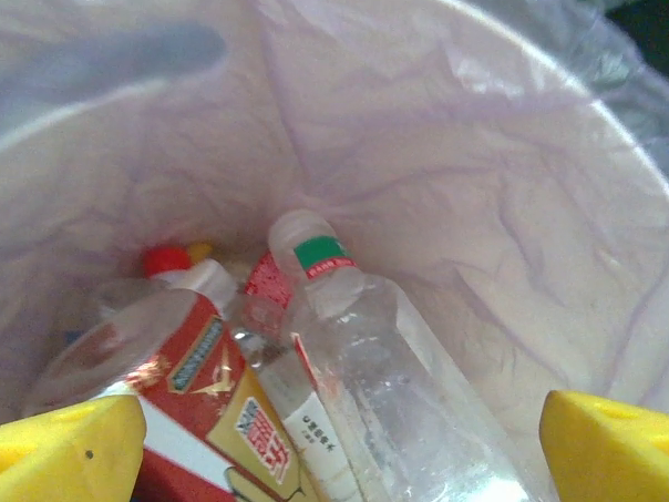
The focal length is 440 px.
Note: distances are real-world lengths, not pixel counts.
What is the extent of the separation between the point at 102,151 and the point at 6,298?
0.085m

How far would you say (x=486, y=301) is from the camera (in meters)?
0.202

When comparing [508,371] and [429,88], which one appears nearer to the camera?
[429,88]

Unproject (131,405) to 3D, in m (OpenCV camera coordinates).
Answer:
(-0.042, 0.032, 0.089)

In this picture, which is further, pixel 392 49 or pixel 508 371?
pixel 508 371

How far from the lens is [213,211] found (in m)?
0.252

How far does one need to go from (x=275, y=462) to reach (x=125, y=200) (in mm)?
133

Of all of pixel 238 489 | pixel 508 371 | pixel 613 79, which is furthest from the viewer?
pixel 508 371

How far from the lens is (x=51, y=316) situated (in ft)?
0.750

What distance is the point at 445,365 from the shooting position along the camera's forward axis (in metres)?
0.203

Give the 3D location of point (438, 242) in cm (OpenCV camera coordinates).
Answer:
(5.0, -0.4, 21.1)

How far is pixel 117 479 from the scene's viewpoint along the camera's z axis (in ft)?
0.274

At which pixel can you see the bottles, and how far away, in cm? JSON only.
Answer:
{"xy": [362, 354], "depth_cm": 20.5}

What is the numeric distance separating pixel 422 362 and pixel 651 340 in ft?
0.300

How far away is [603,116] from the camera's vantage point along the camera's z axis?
123mm

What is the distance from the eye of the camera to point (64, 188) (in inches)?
6.41

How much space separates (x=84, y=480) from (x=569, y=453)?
0.088 m

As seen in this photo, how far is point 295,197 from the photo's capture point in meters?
0.234
